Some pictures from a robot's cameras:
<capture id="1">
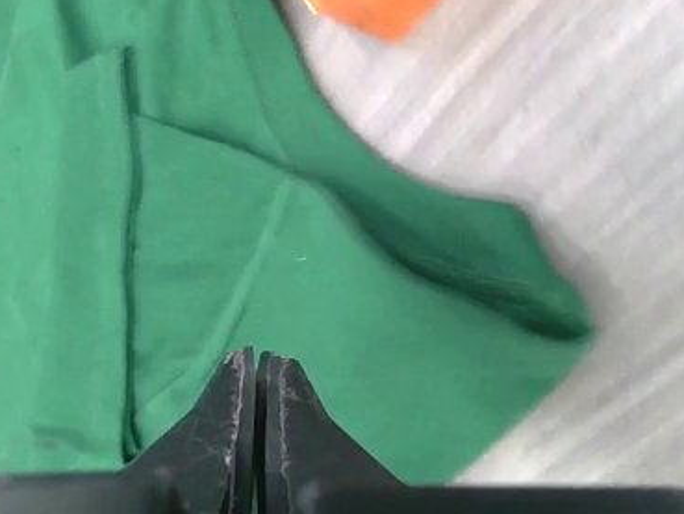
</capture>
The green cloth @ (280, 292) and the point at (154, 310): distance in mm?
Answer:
69
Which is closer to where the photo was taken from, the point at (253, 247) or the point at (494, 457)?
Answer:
point at (494, 457)
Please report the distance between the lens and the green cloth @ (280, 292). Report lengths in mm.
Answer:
273
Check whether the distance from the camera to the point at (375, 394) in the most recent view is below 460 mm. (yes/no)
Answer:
Yes.
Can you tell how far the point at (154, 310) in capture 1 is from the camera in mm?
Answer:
309
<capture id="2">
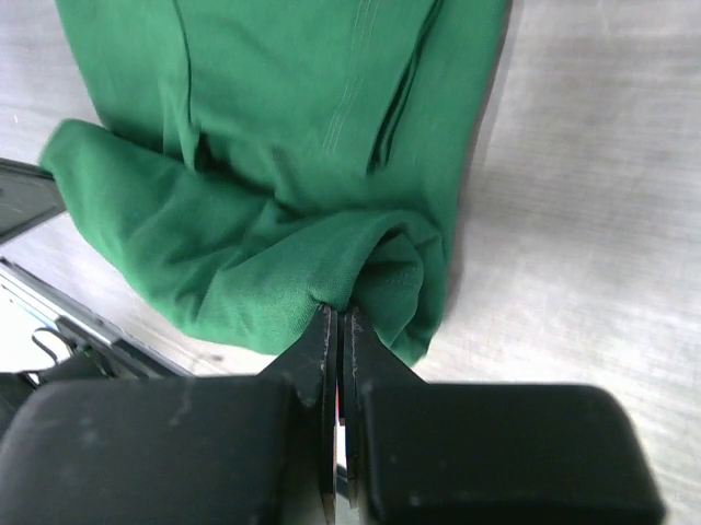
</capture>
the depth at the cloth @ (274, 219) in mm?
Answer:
199
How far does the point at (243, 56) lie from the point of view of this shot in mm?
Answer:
181
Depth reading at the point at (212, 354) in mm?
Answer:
355
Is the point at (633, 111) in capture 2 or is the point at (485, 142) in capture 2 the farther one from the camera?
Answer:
point at (485, 142) in capture 2
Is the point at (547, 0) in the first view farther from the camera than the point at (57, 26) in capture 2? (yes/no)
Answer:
No.
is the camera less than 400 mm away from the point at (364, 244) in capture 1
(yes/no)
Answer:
Yes.
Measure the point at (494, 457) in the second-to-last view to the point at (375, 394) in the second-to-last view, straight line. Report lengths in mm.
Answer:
45
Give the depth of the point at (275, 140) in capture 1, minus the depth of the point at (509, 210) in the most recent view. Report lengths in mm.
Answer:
117
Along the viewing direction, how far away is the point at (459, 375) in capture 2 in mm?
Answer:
207
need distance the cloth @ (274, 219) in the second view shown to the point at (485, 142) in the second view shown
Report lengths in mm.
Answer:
99
